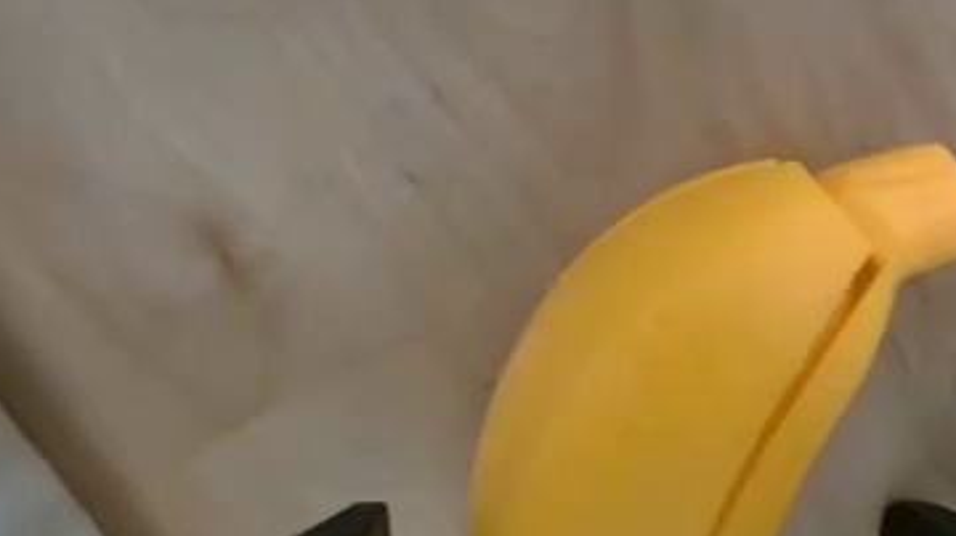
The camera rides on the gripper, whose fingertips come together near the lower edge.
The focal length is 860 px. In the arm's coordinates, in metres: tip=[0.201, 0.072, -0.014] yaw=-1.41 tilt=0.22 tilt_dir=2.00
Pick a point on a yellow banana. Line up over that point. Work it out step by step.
Yellow banana: pixel (673, 518)
Where the gripper would land: (639, 533)
Error right in the image ≈ 0.006 m
Error up in the image ≈ 0.016 m
Image right, in the arm's axes = (cos(yaw), sin(yaw)) = (cos(-1.41), sin(-1.41)) = (0.160, -0.987)
Image up, in the arm's axes = (-sin(yaw), cos(yaw)) = (0.987, 0.160)
Move = error right × image right + error up × image up = 0.006 × (0.160, -0.987) + 0.016 × (0.987, 0.160) = (0.017, -0.003) m
Target = tip + move = (0.201, 0.072) + (0.017, -0.003) = (0.218, 0.069) m
Distance to move = √(0.017² + (-0.003)²) = 0.017 m
Lined up before the move (within 0.02 m)? 0.017 < 0.02, so yes
